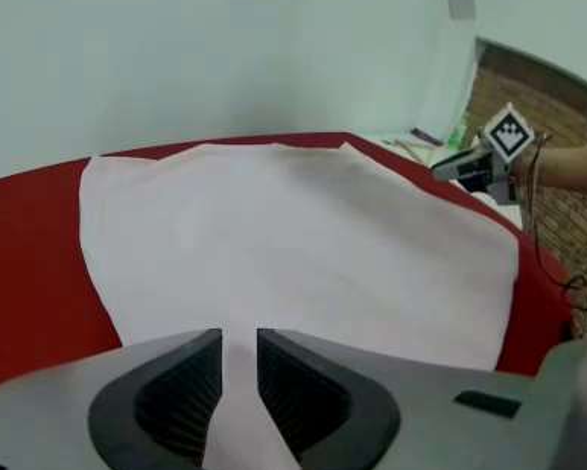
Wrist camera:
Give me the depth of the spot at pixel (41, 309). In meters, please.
0.118 m.
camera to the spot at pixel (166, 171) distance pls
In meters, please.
0.297 m.
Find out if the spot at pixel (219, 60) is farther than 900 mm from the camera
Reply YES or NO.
NO.
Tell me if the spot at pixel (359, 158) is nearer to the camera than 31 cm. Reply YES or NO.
NO.
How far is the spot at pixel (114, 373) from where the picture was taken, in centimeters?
5.5 cm.
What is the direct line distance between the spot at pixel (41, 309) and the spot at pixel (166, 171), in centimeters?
24.5 cm.
